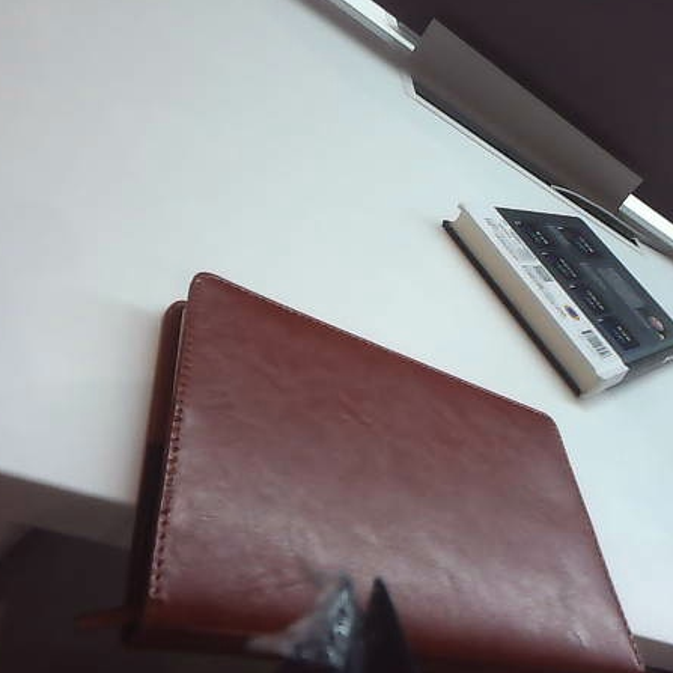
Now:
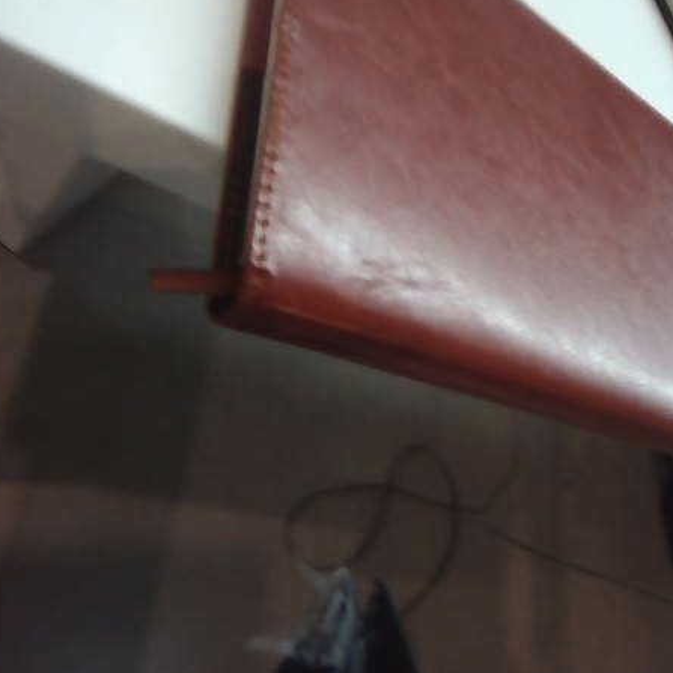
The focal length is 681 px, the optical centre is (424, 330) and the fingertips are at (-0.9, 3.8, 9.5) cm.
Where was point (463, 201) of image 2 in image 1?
[325, 508]
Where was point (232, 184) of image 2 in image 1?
[140, 533]
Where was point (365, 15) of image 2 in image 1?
[238, 388]
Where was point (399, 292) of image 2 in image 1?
[273, 594]
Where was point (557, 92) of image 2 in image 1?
[401, 402]
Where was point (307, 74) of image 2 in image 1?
[193, 444]
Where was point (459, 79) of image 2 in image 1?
[317, 415]
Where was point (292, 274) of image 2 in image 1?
[183, 598]
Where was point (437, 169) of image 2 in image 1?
[301, 488]
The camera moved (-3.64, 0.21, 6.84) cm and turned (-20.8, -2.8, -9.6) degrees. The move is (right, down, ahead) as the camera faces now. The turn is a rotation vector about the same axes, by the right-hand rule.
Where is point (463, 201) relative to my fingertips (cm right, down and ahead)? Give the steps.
In image 1: (325, 508)
Lens distortion: small
Without the rotation = (325, 508) rotated by (20.8, 2.8, 9.6) degrees = (354, 242)
Shift in x = 354 − 463 = -109 px
Pixels from centre = 354 − 424 = -70 px
Depth = (focal length × move right − pixels from centre × move ahead) ÷ shift = (681 × (-3.64) − (-70) × 6.84) ÷ (-109) = (-2478.84 − (-478.8)) ÷ (-109) = -2000.04 ÷ (-109) = 18.3 cm
Right of the camera = (x − centre x) × depth ÷ focal length = (463 − 424) × 18.3 ÷ 681 = 1.0 cm
Down from the camera = (y − centre y) × depth ÷ focal length = (201 − 330) × 18.3 ÷ 681 = -3.5 cm
From the fingertips = (right, down, depth) − fingertips = (1.0, -3.5, 18.3) − (-0.9, 3.8, 9.5) = (1.9, -7.3, 8.8) cm
Between the fingers? no
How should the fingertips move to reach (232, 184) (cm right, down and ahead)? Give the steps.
In image 1: (140, 533)
Lens distortion: small
Without the rotation = (140, 533) rotated by (20.8, 2.8, 9.6) degrees = (178, 235)
Shift in x = 178 − 232 = -54 px
Pixels from centre = 178 − 424 = -246 px
Depth = (focal length × move right − pixels from centre × move ahead) ÷ shift = (681 × (-3.64) − (-246) × 6.84) ÷ (-54) = (-2478.84 − (-1682.64)) ÷ (-54) = -796.2 ÷ (-54) = 14.7 cm
Right of the camera = (x − centre x) × depth ÷ focal length = (232 − 424) × 14.7 ÷ 681 = -4.1 cm
Down from the camera = (y − centre y) × depth ÷ focal length = (184 − 330) × 14.7 ÷ 681 = -3.2 cm
From the fingertips = (right, down, depth) − fingertips = (-4.1, -3.2, 14.7) − (-0.9, 3.8, 9.5) = (-3.2, -7.0, 5.2) cm
Between the fingers? no
